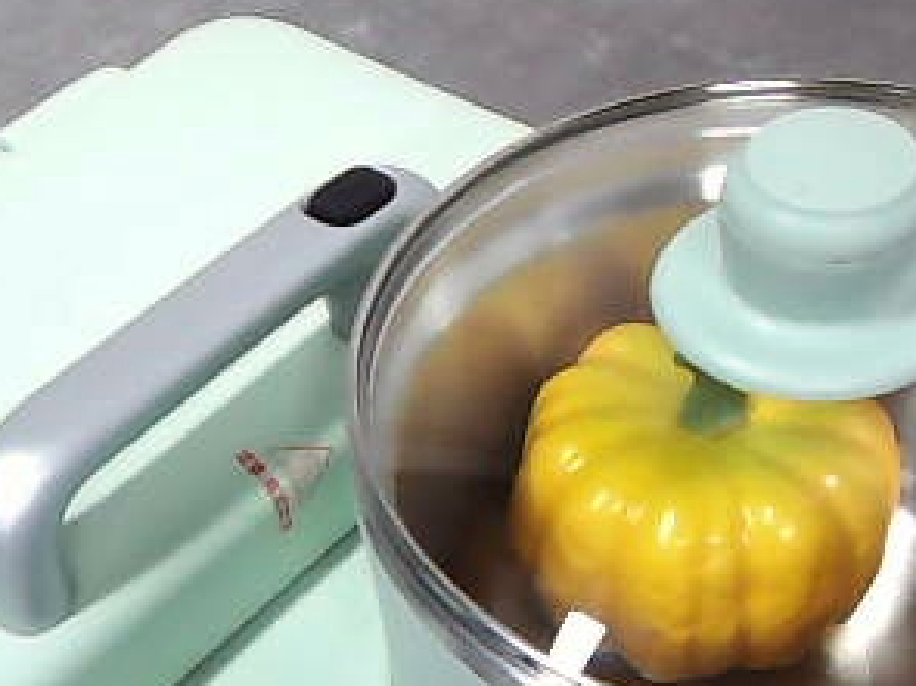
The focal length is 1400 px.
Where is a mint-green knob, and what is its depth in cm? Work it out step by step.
Position in the image: (815, 290)
Edges: (757, 133), (845, 396)
Size in the image = √((845 - 757)² + (396 - 133)²) = 277 px
Real size ≈ 4.3 cm
Depth = focal length × real size / size in the image = 1400 × 4.3 / 277 = 21.7 cm
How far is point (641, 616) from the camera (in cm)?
28.8
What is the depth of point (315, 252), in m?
0.31
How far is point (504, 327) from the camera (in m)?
0.30
